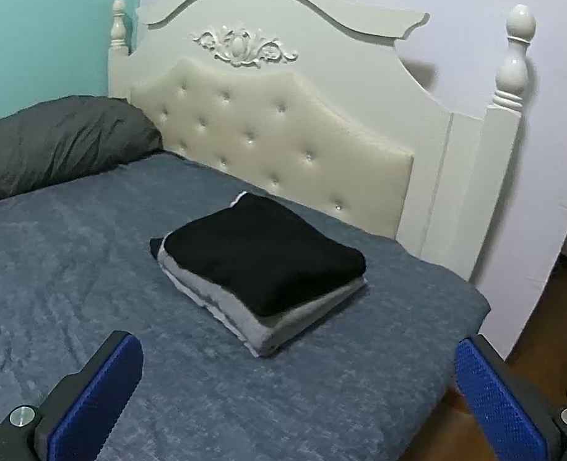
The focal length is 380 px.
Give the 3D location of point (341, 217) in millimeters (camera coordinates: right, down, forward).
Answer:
(141, -32, 923)

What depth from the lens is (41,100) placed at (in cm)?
120.2

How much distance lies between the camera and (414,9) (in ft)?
2.391

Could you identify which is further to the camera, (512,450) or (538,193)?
(538,193)

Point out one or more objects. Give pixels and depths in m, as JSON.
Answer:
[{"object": "dark pillow", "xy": [60, 145], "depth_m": 0.995}, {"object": "bed", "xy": [47, 356], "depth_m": 0.516}, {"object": "headboard", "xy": [296, 121], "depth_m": 0.908}]

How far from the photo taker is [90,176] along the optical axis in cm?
109.6

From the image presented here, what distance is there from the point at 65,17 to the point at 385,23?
3.955 ft

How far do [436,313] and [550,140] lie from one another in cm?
44.3

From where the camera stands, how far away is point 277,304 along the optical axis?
52.2 centimetres

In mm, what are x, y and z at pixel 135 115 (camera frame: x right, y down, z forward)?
(-499, -382, 1174)

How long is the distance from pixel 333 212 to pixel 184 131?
57.5 cm

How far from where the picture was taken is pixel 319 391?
50.3cm

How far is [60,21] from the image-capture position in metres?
1.115

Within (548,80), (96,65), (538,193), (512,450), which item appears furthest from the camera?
(96,65)

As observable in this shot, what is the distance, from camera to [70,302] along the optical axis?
0.637 meters

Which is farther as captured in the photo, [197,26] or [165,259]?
[197,26]

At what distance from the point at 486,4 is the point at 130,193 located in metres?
1.024

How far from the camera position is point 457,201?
29.23 inches
